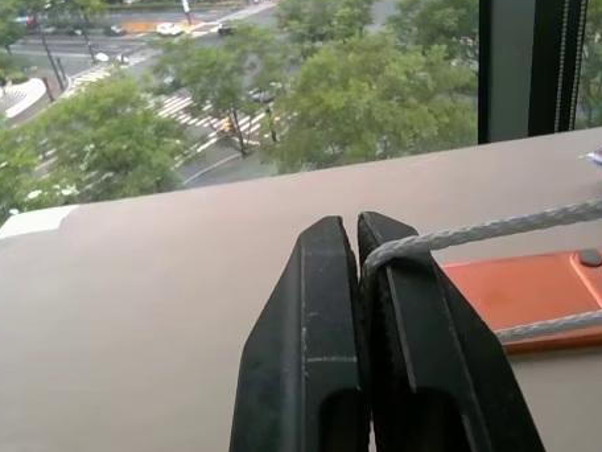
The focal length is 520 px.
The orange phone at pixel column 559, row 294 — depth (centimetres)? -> 34.0 cm
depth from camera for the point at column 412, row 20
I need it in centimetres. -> 108.3 cm
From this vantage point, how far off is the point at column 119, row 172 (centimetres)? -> 123.9 cm
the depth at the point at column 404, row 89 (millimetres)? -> 1171 mm
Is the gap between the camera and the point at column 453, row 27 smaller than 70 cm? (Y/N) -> N
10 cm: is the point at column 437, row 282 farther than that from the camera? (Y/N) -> N
